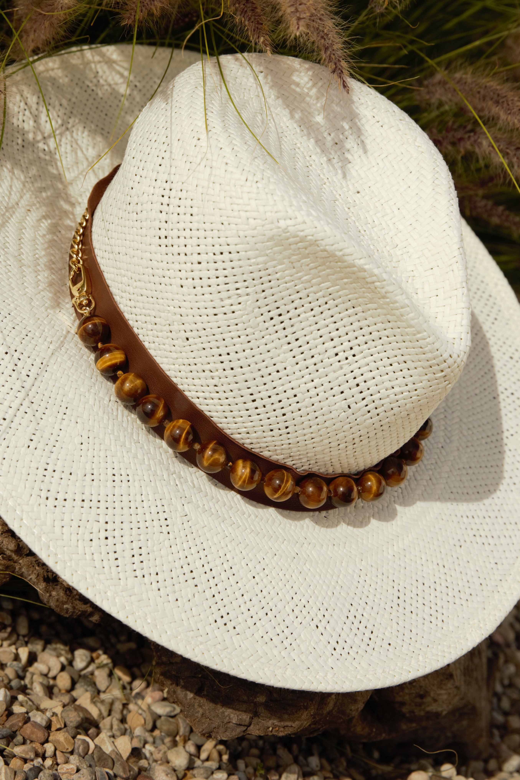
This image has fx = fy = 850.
Which of the gold chain at 80,269 and the hat crown at 289,260 is the camera farther from? the gold chain
Need depth of the brown beaded strand at 245,467 from the camera. 15.2 inches
depth from camera for the hat band at 190,418 15.1 inches
Estimate the real-world distance between the brown beaded strand at 245,467 and the hat crown at 289,260. 3.8 inches
Find the distance between the brown leather hat band at 169,388 and the camera. 15.1 inches
What's the depth to the point at 442,240? 15.5 inches
How far is it from the hat band at 190,418 over to the gold chain at 80,269? 3.6 inches
Along the viewing direction, how far away is the point at 87,393? 15.2 inches
